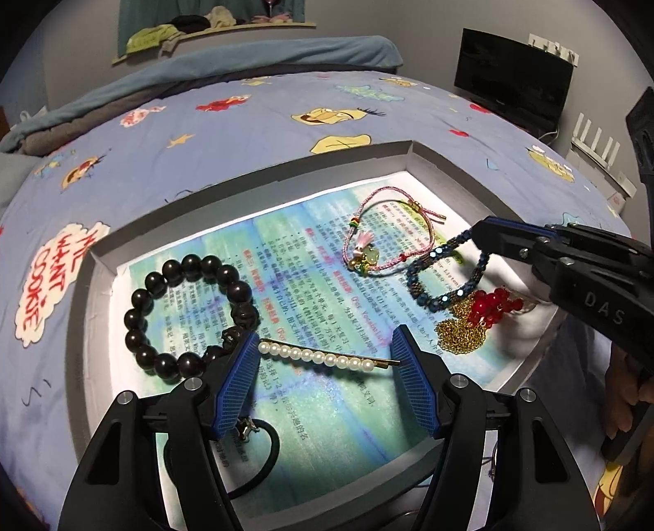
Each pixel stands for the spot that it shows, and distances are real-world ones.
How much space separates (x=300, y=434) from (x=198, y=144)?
14.09 inches

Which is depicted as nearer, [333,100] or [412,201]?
[412,201]

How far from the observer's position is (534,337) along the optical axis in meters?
0.12

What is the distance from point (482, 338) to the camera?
0.12 meters

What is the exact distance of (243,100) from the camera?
1.480 feet

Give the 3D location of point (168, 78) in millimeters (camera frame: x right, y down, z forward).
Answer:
(-545, -647, 560)

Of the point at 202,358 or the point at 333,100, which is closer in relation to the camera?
the point at 202,358

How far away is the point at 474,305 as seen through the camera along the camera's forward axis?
133mm

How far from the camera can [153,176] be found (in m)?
0.24

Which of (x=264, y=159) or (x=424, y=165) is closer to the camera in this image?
(x=424, y=165)

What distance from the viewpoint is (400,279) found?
151mm

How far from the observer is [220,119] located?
362mm

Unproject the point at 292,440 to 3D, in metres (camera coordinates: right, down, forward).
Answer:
(-0.015, 0.078, 0.092)

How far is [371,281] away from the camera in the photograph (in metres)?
0.15

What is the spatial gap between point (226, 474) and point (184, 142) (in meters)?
0.39

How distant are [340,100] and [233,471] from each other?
0.55 metres

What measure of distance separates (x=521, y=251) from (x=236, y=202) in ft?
0.60

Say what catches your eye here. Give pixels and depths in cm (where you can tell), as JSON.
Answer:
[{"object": "printed blue-green paper sheet", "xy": [287, 252], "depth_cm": 16.2}, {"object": "pink braided cord bracelet", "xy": [389, 236]}, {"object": "dark blue beaded bracelet", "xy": [448, 278]}, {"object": "black elastic hair tie", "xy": [261, 462]}, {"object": "shallow grey cardboard tray", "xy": [261, 169], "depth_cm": 16.5}]
